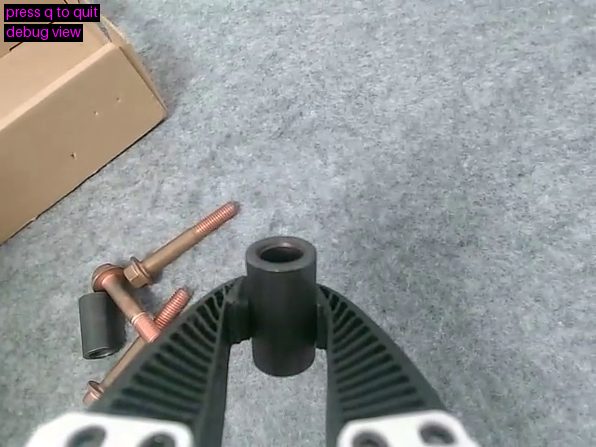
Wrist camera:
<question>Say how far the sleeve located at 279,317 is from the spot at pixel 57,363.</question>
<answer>19.8 centimeters.</answer>
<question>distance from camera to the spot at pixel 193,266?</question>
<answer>25.6 centimeters.</answer>
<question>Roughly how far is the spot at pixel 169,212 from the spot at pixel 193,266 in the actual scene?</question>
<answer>4.4 centimeters.</answer>
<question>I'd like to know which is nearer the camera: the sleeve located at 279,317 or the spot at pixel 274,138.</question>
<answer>The sleeve located at 279,317.</answer>
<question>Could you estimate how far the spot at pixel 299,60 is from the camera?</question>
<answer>31.2 centimeters.</answer>
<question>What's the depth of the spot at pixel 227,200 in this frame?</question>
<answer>27.2 centimeters.</answer>
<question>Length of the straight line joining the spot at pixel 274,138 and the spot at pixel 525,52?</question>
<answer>17.7 centimeters.</answer>
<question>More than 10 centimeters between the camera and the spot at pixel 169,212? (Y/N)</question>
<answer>Y.</answer>
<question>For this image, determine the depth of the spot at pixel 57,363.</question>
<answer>24.5 centimeters.</answer>
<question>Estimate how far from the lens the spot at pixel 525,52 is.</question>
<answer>28.0 centimeters.</answer>
